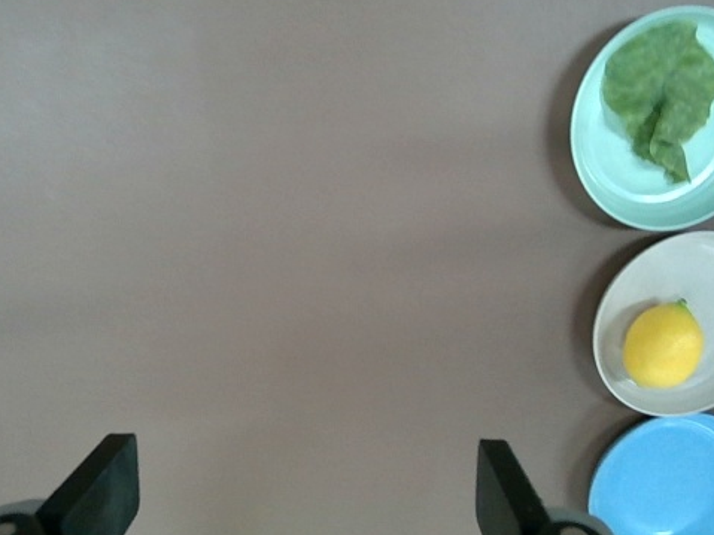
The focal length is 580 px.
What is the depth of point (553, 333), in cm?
59.3
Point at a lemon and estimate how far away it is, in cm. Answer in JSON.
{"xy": [665, 344], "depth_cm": 54.1}
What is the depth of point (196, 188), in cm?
52.6
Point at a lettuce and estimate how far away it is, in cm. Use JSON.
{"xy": [665, 94], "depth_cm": 52.9}
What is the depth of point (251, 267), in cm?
54.9
